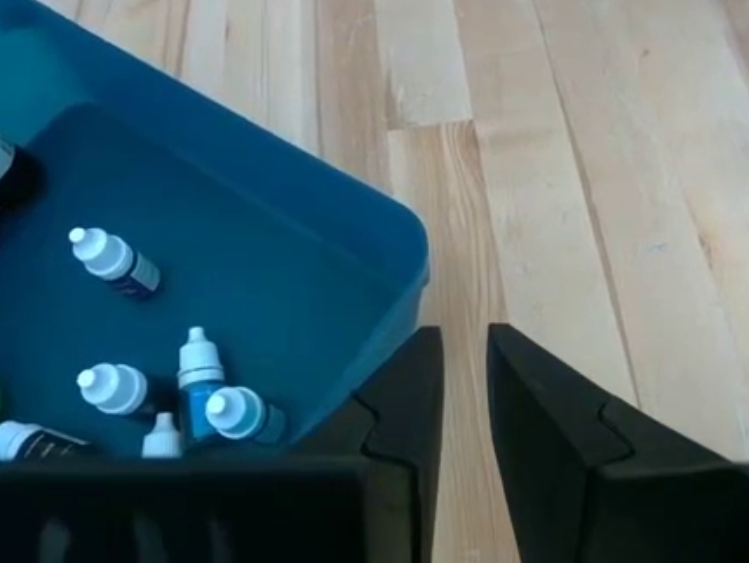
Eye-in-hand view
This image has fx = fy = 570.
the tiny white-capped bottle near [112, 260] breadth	17 millimeters.
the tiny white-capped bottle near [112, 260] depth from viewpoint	226 millimeters.
